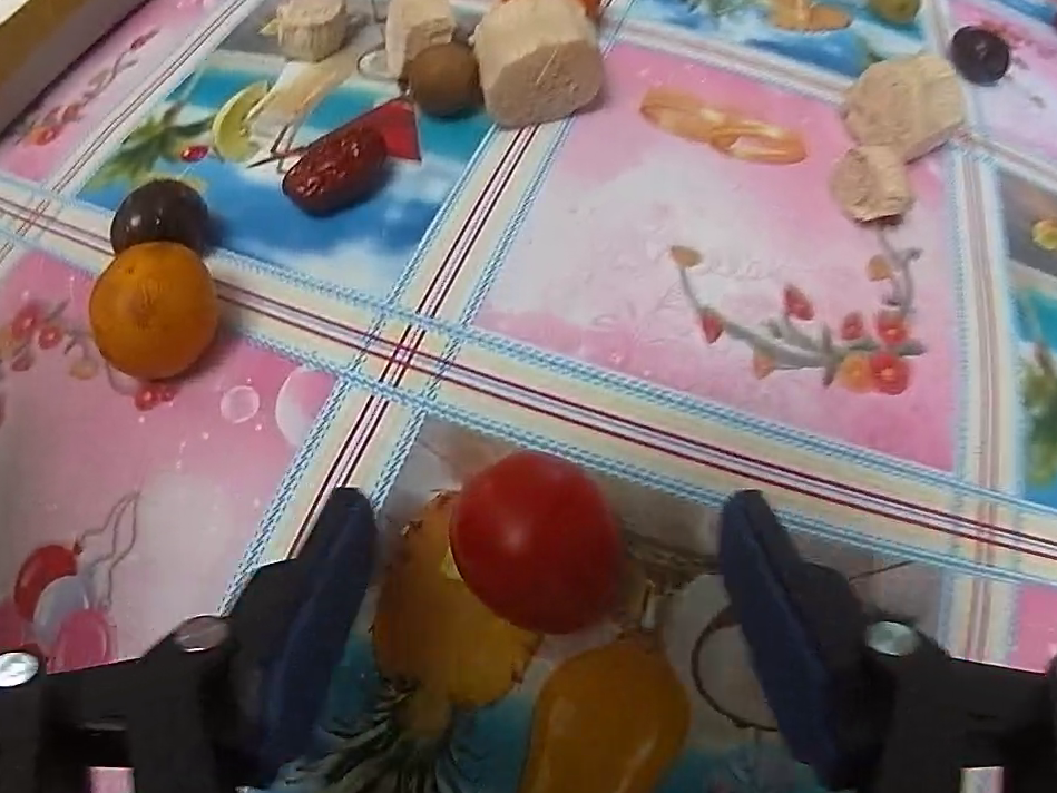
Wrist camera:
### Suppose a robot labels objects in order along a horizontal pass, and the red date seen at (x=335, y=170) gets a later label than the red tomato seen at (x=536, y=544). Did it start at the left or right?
Right.

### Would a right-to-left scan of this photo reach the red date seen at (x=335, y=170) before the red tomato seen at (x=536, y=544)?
No.

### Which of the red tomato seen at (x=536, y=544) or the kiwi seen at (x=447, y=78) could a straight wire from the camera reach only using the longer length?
The kiwi.

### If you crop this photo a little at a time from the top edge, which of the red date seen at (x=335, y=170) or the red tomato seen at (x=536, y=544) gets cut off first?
The red date.

